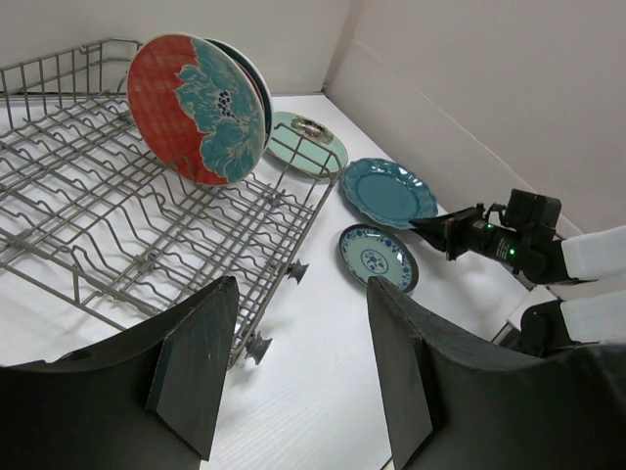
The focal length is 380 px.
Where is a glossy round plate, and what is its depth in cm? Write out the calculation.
Position in the image: (370, 252)
Edge pixels: (339, 240), (416, 278)
Size in pixels = √((416 − 339)² + (278 − 240)²) = 86 px
Physical size ≈ 14.8 cm
Distance = focal length × physical size ÷ size in pixels = 380 × 14.8 ÷ 86 = 65.4 cm
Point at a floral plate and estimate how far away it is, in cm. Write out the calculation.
Position in the image: (197, 110)
Edge pixels: (139, 52), (253, 167)
Size in pixels = √((253 − 139)² + (167 − 52)²) = 162 px
Physical size ≈ 21.0 cm
Distance = focal length × physical size ÷ size in pixels = 380 × 21.0 ÷ 162 = 49.3 cm
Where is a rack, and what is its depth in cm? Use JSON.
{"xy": [105, 227], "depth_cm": 48.9}
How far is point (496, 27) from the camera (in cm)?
74.0
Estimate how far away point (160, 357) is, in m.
0.078
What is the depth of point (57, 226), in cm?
45.8
